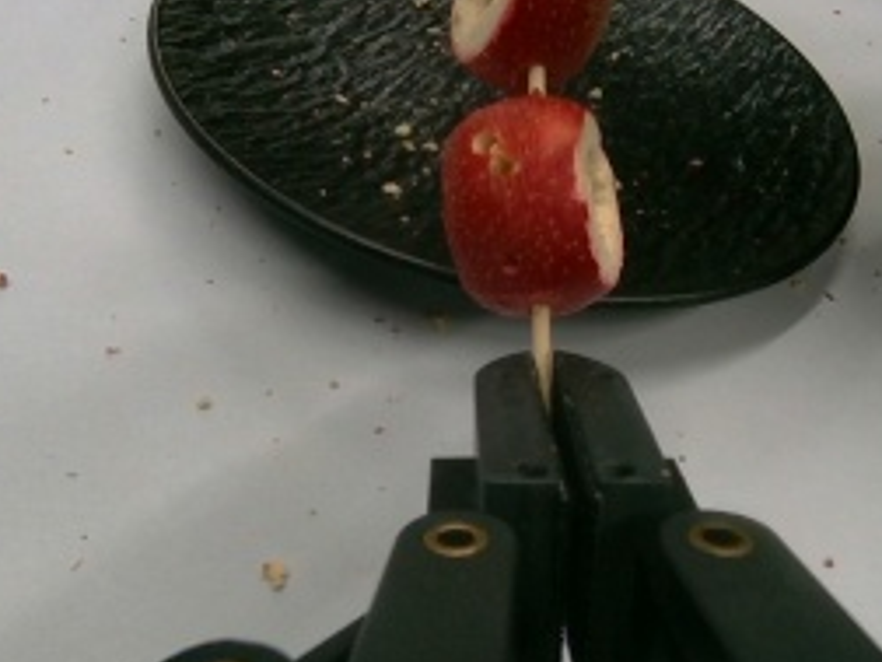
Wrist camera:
[INFO] range to the red fruit near (523, 169) (centimetres): 9.0
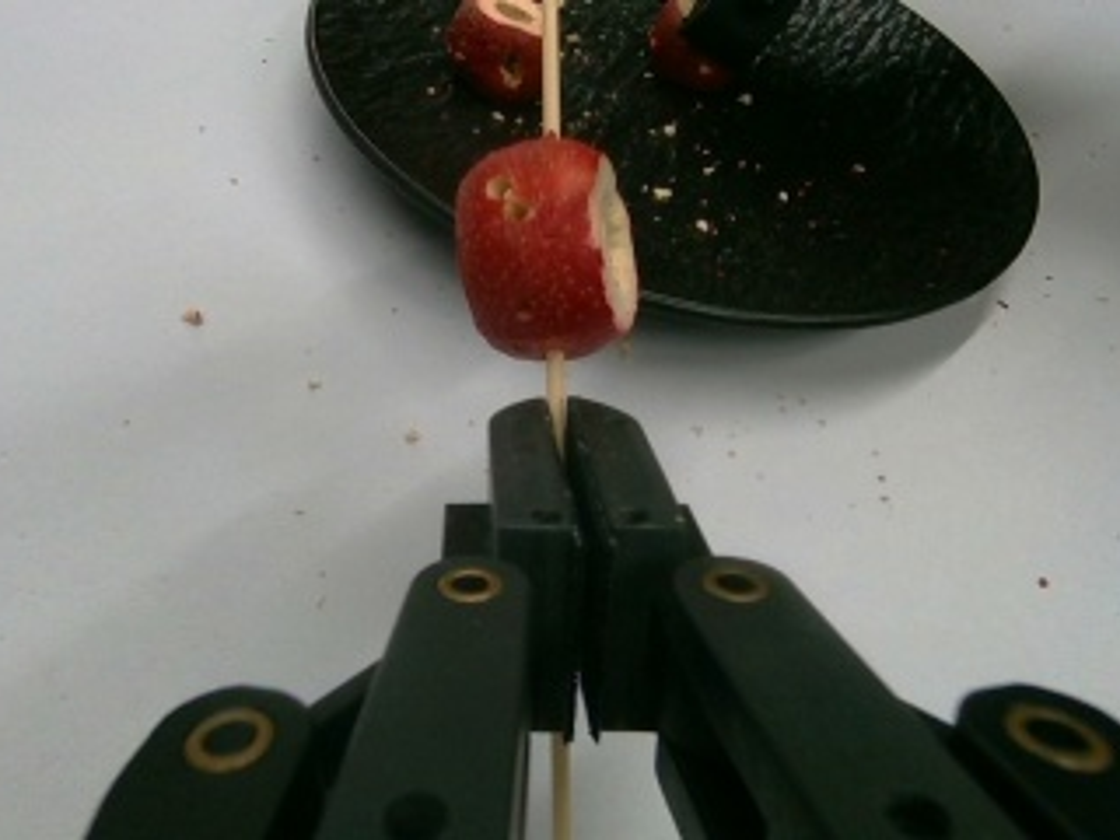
[INFO] range to the red fruit near (547, 274) (centimetres): 8.5
